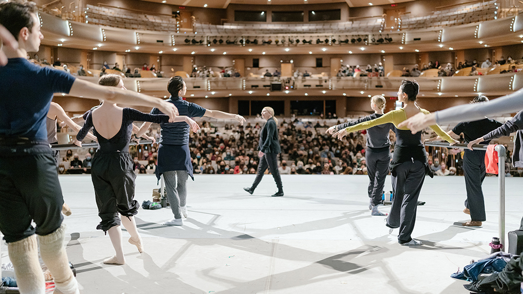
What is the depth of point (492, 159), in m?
3.439
